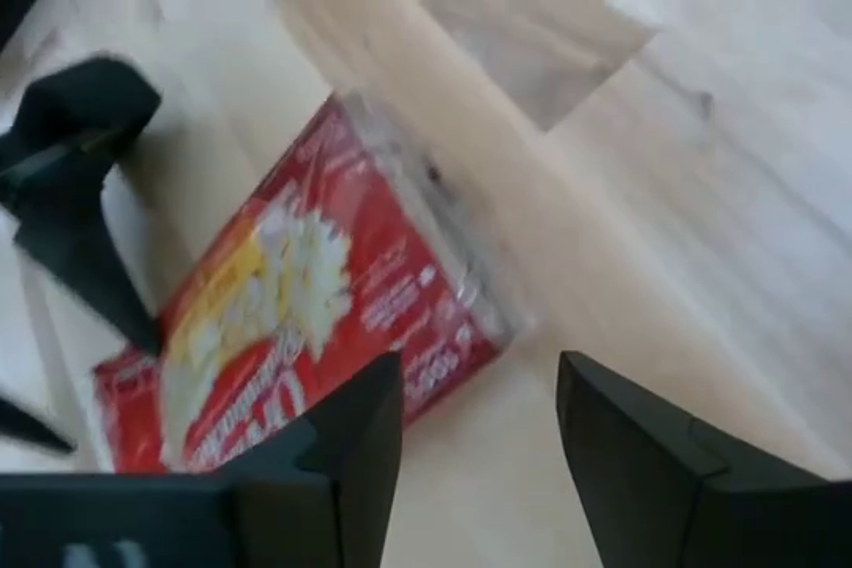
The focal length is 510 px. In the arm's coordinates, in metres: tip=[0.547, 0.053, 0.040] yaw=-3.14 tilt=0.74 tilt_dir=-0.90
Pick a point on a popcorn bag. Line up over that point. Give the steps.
Popcorn bag: at (338, 276)
Where the gripper would land: (532, 376)
Gap right in the image ≈ -0.052 m
Gap up in the image ≈ 0.029 m
Image right, in the arm's axes = (cos(yaw), sin(yaw)) = (cos(-3.14), sin(-3.14)) = (-1.000, -0.002)
Image up, in the arm's axes = (-sin(yaw), cos(yaw)) = (0.002, -1.000)
Move = gap right * image right + gap up * image up = -0.052 * (-1.000, -0.002) + 0.029 * (0.002, -1.000) = (0.052, -0.029) m
Goal = tip + move = (0.547, 0.053) + (0.052, -0.029) = (0.599, 0.024) m
Length of the move = sqrt(0.052^2 + (-0.029)^2) = 0.060 m
Lined up before the move (within 0.02 m)? 0.060 >= 0.02, so no
